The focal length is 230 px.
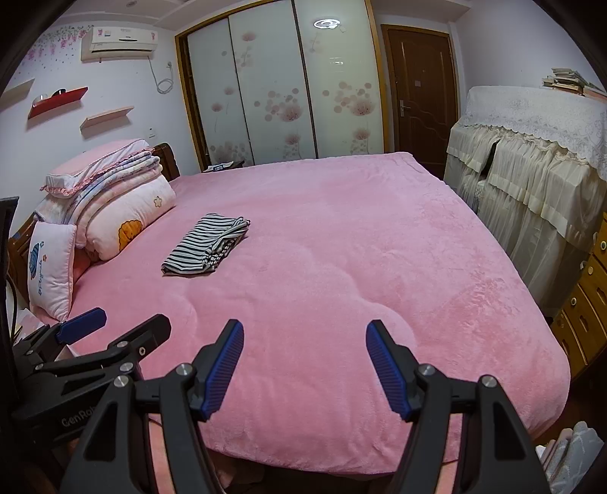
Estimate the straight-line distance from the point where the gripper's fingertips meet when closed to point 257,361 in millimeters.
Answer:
295

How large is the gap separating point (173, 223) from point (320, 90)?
1859mm

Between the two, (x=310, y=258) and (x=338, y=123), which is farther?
(x=338, y=123)

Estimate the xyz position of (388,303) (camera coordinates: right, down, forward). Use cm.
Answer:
(17.0, 8.8, 44.3)

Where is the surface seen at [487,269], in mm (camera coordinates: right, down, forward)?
(463, 24, 451)

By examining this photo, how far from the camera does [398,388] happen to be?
0.245 feet

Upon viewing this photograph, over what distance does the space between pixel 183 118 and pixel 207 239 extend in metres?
2.27

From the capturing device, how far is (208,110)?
2051mm

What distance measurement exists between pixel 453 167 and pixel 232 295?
1.98 metres

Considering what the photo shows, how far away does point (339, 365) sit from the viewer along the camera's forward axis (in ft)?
1.15

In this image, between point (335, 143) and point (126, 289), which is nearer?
point (126, 289)

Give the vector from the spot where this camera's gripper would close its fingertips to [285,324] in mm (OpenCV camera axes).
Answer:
(-38, 88, 306)

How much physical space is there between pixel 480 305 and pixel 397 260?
23.6 cm

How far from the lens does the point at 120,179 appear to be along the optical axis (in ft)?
2.59

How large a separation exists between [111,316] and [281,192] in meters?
0.90

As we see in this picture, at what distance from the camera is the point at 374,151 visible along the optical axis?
212.1 cm

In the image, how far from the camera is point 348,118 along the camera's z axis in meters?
1.96

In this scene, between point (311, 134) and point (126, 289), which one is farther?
point (311, 134)

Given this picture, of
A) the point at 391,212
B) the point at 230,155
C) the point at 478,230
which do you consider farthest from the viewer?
the point at 230,155

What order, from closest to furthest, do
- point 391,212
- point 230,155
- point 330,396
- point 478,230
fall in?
1. point 330,396
2. point 478,230
3. point 391,212
4. point 230,155

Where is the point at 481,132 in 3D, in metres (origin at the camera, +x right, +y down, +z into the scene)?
(1.257, -0.905, 1.087)

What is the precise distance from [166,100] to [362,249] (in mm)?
2501

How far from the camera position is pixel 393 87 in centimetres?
209.1

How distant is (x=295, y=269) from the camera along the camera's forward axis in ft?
1.88

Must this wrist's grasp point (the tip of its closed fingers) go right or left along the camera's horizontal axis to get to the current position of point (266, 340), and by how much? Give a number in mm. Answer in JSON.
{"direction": "left", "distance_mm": 72}

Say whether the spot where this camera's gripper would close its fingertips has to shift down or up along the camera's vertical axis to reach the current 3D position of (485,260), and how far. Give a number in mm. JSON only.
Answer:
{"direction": "up", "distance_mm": 36}

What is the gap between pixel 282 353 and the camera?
15.08 inches
